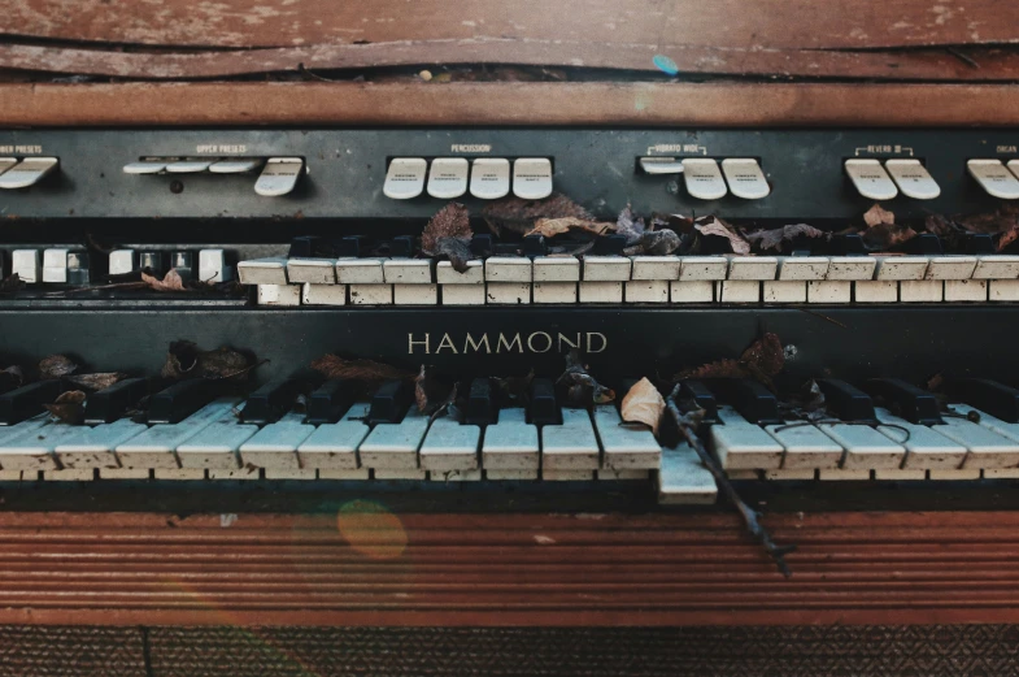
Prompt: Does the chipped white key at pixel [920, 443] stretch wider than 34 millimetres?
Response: No

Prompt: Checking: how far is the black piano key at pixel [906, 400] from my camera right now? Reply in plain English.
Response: The scene depth at the black piano key at pixel [906, 400] is 305 millimetres.

